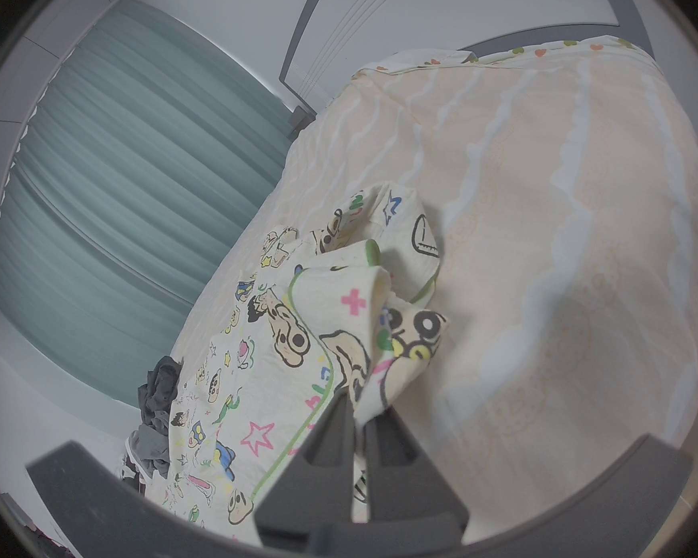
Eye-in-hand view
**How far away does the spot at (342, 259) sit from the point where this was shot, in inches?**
approximately 3.9 inches

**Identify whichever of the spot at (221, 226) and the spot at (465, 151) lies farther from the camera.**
the spot at (221, 226)

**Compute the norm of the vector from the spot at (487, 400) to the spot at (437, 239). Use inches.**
approximately 3.8 inches

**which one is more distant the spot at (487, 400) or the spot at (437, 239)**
the spot at (437, 239)

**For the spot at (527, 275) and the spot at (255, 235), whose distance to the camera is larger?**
the spot at (255, 235)

